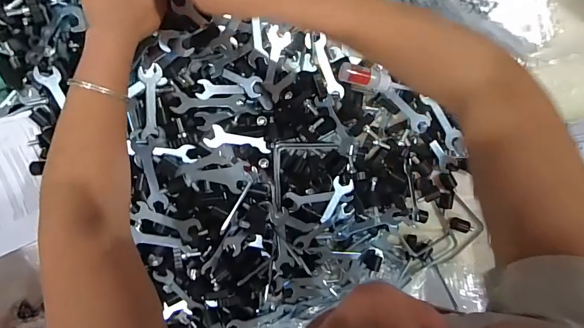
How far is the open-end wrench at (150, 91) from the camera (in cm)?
46.5
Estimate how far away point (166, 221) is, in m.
0.479
